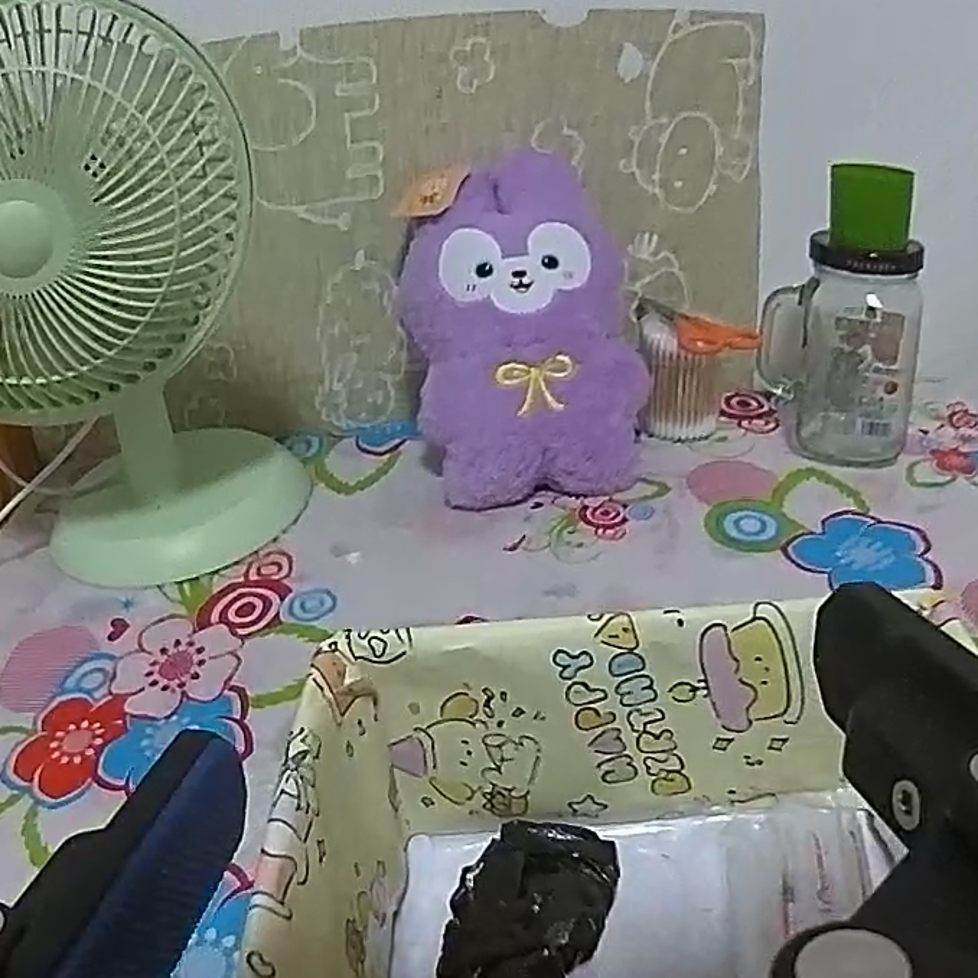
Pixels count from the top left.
For someone facing the camera, would it be right to tell them the purple plush toy is on their left compared to the green desk fan? Answer: yes
Suppose the purple plush toy and the green desk fan swapped positions. From the camera's view, which side of the green desk fan would the purple plush toy sit on, right or left? Answer: left
If the green desk fan and the purple plush toy were towed in a line straight toward the camera, would the green desk fan be in front? Answer: yes
